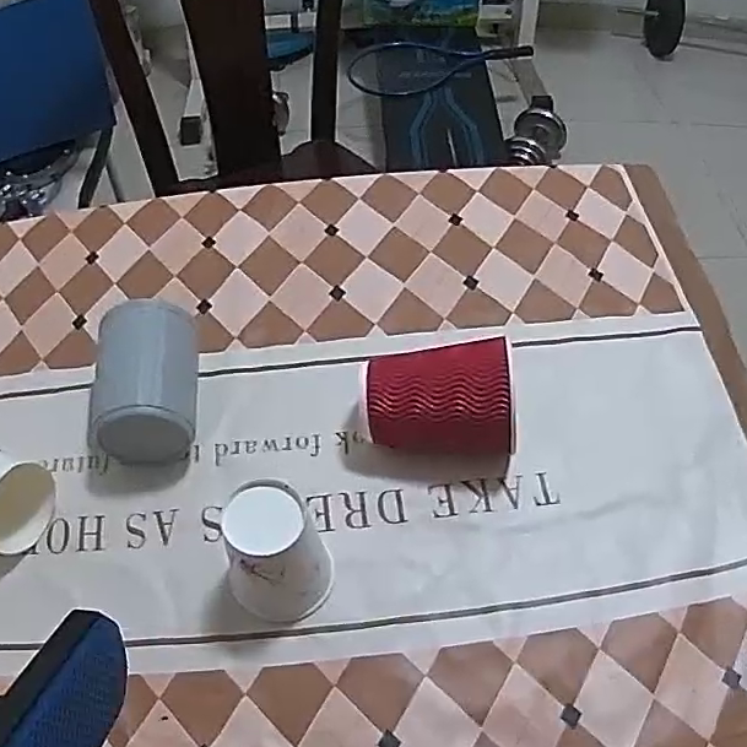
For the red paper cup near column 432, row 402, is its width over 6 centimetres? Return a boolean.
True

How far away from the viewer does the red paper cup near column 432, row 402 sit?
About 52.6 centimetres

